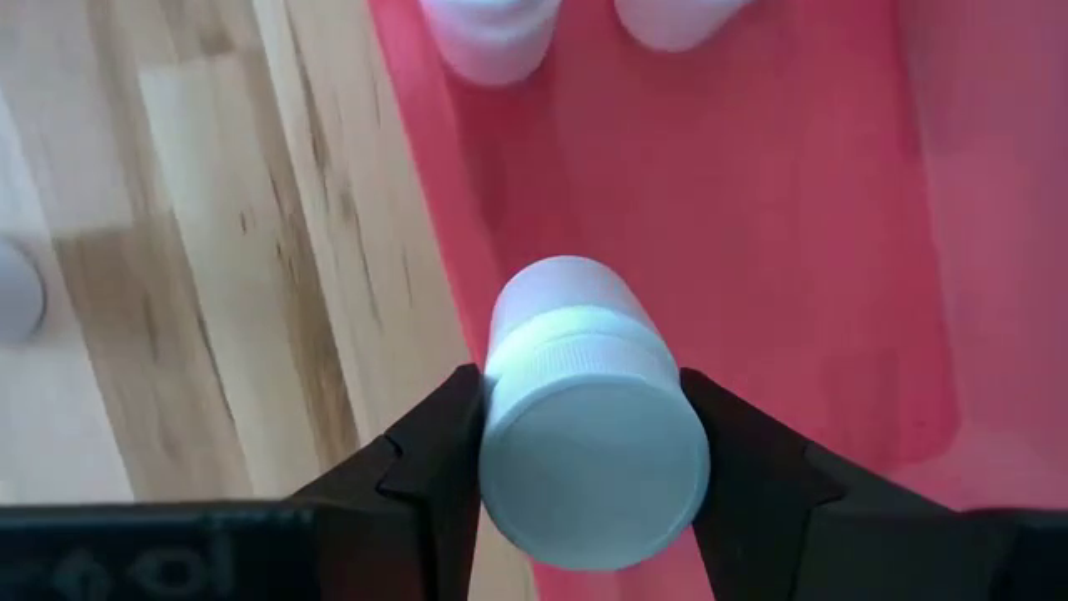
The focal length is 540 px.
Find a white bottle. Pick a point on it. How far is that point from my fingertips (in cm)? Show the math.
Where the fingertips would meet: pixel (587, 400), depth ≈ 11.0 cm
White bottle: pixel (594, 461), depth ≈ 8.4 cm
Ahead = object depth − fingertip depth = 8.4 − 11.0 = -2.6 cm
Right of the fingertips ≈ -0.1 cm
Down from the fingertips ≈ 0.5 cm
Total distance = √(ahead² + right² + down²) = √((-2.6)² + (-0.1)² + 0.5²) = 2.6 cm
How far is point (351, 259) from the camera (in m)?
0.195
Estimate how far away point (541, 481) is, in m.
0.084
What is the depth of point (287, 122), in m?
0.187
